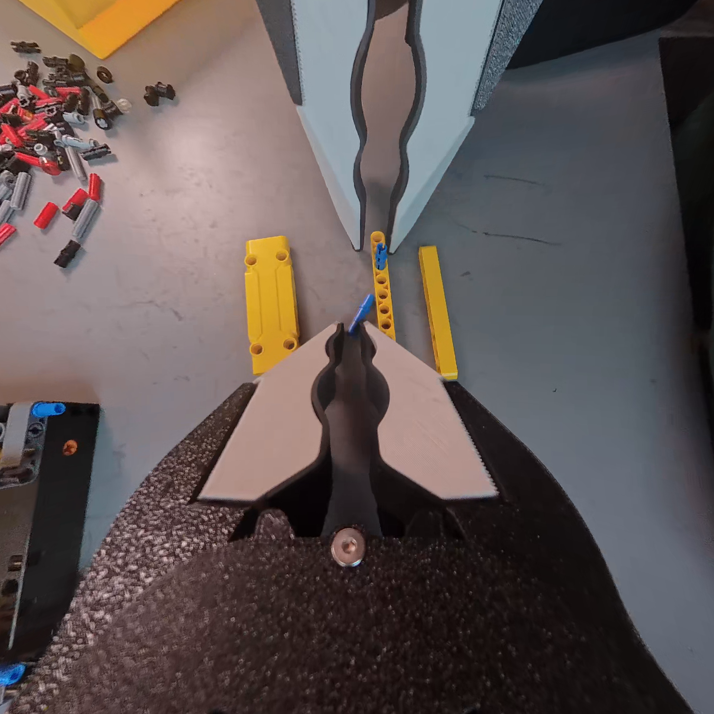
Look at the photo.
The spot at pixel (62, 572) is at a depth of 126 millimeters.
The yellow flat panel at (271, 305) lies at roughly 151 millimeters from the camera.
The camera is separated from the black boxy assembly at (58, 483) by 126 millimeters.
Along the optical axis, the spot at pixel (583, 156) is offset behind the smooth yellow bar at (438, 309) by 25 millimeters.
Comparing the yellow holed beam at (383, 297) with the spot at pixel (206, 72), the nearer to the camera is the yellow holed beam at (383, 297).
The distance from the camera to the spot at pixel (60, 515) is 126 millimeters.
